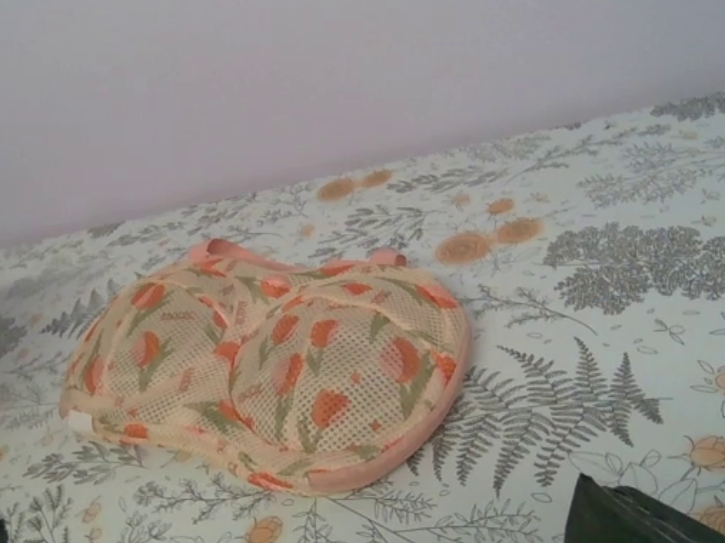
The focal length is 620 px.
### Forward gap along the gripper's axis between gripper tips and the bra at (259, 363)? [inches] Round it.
10

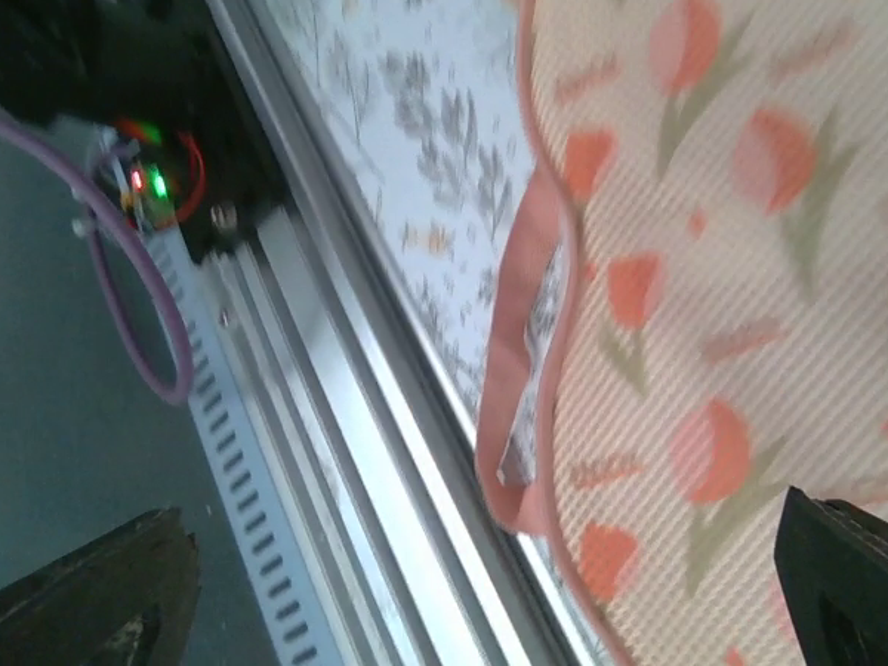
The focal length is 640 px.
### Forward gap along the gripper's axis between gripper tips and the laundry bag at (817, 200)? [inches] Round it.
4

